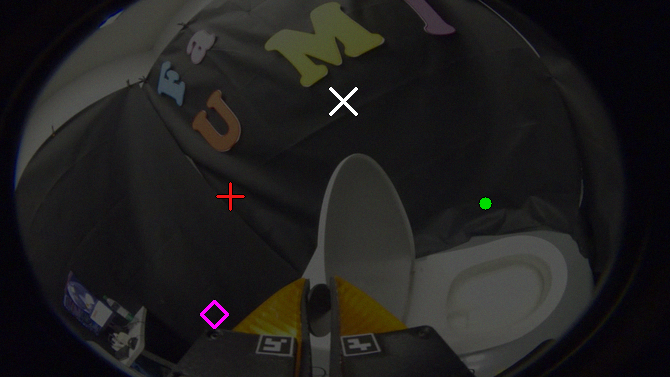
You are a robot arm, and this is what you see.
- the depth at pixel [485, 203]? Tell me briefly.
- The depth of pixel [485, 203] is 35.7 inches.
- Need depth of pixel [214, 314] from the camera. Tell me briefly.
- From the viewpoint of this photo, pixel [214, 314] is 31.9 inches away.
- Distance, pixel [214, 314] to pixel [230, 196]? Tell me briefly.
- The Euclidean distance from pixel [214, 314] to pixel [230, 196] measures 33.8 inches.
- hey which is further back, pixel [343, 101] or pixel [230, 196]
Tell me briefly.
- Comparing pixel [230, 196] and pixel [343, 101], the more distant object is pixel [230, 196].
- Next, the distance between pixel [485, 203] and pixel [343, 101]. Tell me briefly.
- Taking depth into account, pixel [485, 203] and pixel [343, 101] are 37.1 inches apart.
